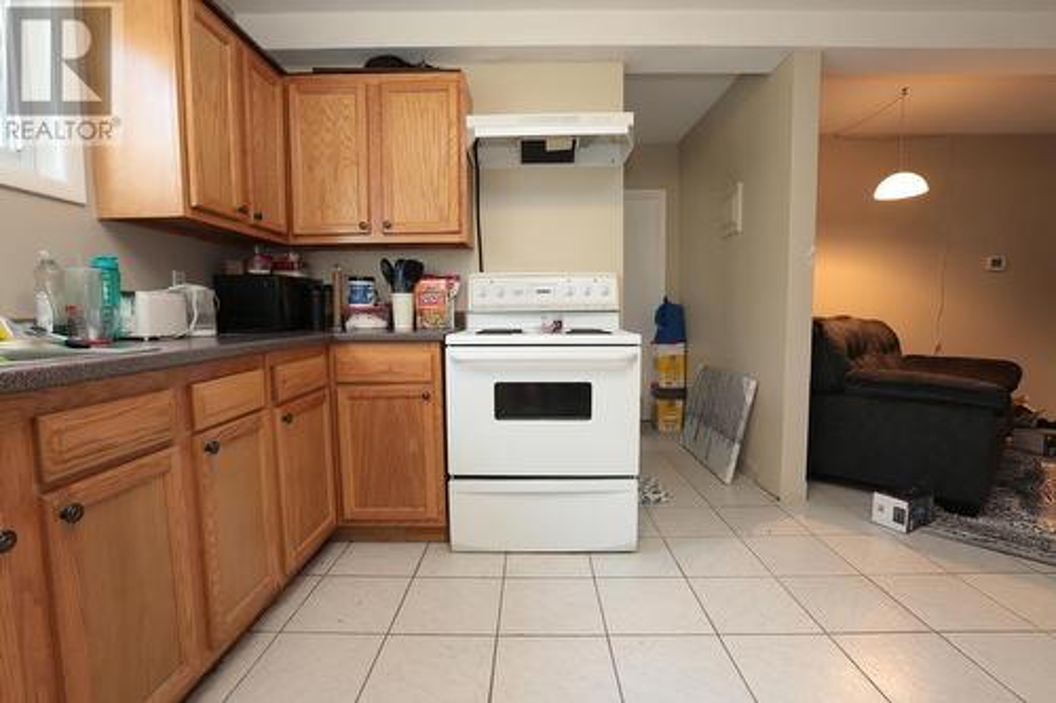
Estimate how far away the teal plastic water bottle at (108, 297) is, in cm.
150.7
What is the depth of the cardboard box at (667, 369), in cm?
397.1
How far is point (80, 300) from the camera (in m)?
1.45
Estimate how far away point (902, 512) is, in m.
2.17
